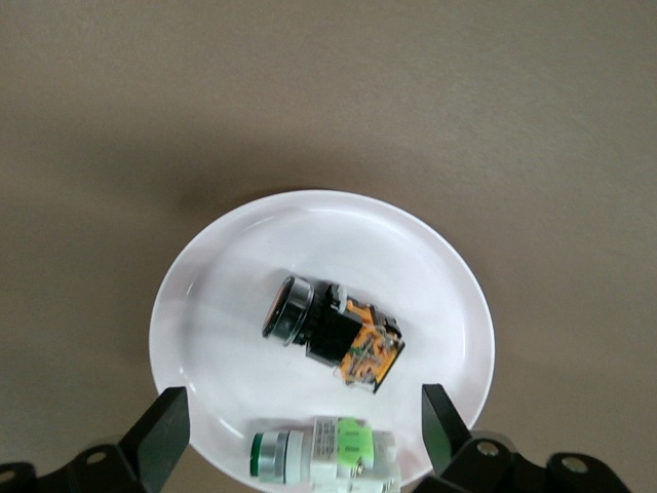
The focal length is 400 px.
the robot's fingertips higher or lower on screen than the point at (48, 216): lower
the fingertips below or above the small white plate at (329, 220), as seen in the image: below
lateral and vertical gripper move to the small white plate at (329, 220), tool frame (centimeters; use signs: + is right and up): 1, 7
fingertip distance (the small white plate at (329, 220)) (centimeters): 9
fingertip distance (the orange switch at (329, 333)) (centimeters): 4
